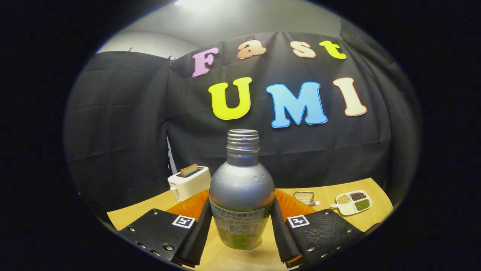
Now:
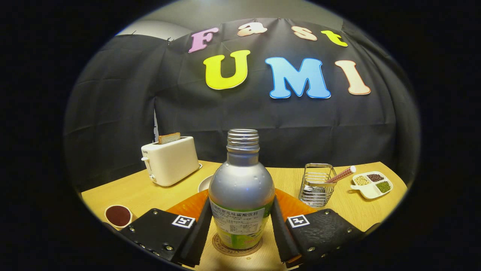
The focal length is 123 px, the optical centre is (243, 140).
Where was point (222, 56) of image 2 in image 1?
[226, 84]
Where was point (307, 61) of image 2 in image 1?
[305, 85]
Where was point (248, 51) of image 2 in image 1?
[250, 78]
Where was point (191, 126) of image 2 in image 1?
[203, 153]
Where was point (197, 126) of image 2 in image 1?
[209, 153]
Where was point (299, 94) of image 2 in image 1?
[297, 122]
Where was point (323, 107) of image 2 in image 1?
[320, 132]
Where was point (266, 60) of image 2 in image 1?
[267, 88]
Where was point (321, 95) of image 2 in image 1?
[318, 121]
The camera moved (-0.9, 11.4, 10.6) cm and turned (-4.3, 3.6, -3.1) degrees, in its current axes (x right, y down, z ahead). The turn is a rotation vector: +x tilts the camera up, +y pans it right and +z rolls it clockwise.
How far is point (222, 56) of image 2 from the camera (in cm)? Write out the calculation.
Same point in image 1: (226, 84)
Lens distortion: too large to triangulate
Depth ≈ 58.1 cm
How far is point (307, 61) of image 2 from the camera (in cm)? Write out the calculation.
Same point in image 1: (305, 85)
Lens distortion: too large to triangulate
Depth ≈ 45.9 cm
